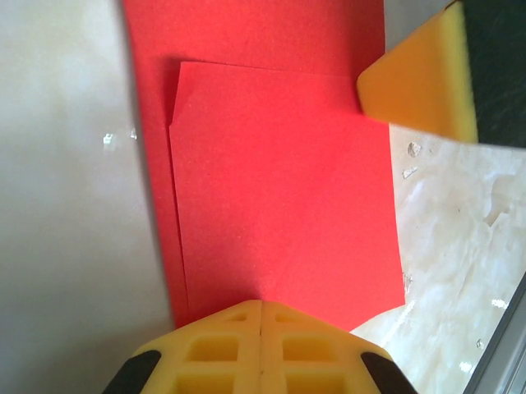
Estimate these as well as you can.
The approach depth from the fingertips to the paper seen at (280, 189) is about 2 centimeters.
Lining the jaws up with the paper seen at (280, 189) requires a translation of 1 centimeter right and 3 centimeters up.
